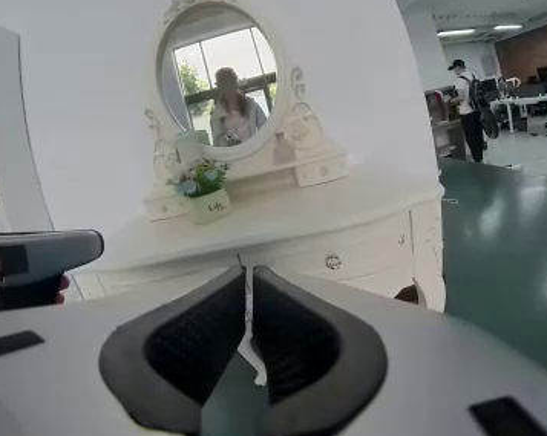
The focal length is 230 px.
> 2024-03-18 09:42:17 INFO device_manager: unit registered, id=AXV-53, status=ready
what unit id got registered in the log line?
AXV-53
> Of the drawer knob at pixel (331,262) and point (461,219), which sits deeper in the scene?
point (461,219)
> At what distance from the camera does point (51,46) appear? Use centimetres. Roughly is fine.
61
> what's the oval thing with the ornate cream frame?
a mirror
> Tell which is farther away: point (431,225) or point (176,165).
point (176,165)
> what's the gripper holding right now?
it doesn't look like it's holding anything.
> Depth check: which is nearer the camera, point (337,9) or point (434,69)?
point (337,9)
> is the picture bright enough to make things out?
yes, the room is brightly lit, though the image is a bit soft.
